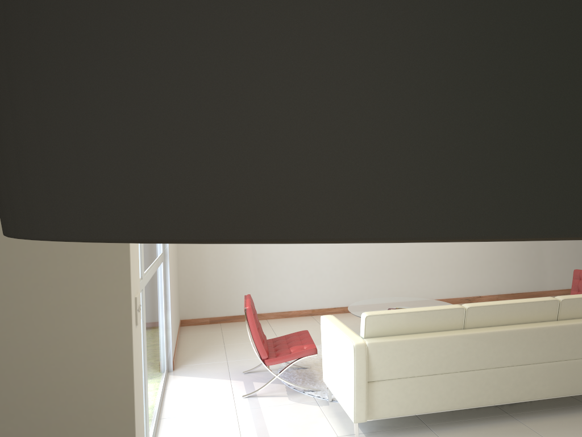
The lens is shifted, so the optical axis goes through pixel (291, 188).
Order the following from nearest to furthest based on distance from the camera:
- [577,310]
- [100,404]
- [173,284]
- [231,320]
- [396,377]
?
[100,404]
[396,377]
[577,310]
[173,284]
[231,320]

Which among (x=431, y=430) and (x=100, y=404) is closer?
(x=100, y=404)

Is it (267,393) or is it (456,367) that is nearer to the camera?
(456,367)

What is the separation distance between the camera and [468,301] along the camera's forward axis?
827 centimetres

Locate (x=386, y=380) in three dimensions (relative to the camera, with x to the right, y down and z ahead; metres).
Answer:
(0.68, 1.37, 3.59)

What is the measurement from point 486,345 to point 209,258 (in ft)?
15.4

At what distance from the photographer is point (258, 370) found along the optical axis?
528cm

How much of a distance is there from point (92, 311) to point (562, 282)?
8.77m

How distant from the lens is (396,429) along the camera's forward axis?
12.4 feet

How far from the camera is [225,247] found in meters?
7.61

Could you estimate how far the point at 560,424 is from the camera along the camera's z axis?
3.76 metres

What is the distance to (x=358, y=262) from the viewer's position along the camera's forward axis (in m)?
7.98

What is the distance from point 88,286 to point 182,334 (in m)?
5.54

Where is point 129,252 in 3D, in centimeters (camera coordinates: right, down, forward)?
(-57, 23, 179)

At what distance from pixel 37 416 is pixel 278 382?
137 inches

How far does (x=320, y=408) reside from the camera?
13.9 ft

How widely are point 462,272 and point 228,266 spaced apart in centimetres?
385

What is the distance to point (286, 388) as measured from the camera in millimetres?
4739

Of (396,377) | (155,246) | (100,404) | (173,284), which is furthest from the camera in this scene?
(173,284)

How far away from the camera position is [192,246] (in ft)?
24.7

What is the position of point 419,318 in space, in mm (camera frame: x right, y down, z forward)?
(935, 944, 3655)

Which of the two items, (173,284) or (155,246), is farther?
(173,284)

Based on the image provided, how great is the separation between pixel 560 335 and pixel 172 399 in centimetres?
331
